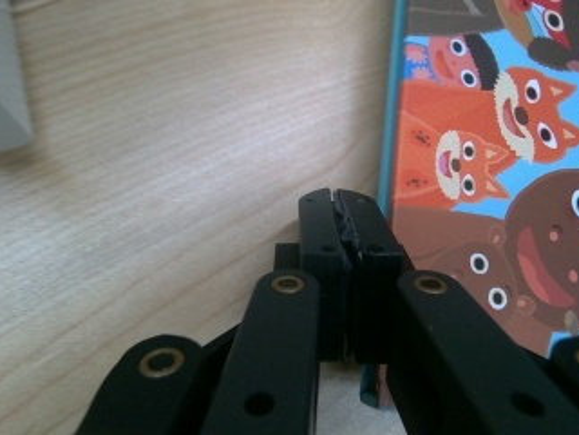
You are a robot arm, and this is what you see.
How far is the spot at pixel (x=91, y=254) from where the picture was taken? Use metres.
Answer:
Roughly 0.097 m.
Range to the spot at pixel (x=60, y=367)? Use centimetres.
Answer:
Roughly 9.1 cm.
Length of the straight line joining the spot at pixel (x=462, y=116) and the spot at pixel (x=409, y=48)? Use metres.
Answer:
Roughly 0.024 m.
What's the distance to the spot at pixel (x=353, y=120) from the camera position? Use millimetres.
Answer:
Roughly 122 mm.
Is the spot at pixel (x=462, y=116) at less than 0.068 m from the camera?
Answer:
Nope.
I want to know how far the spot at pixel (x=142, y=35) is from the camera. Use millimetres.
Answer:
Roughly 111 mm.
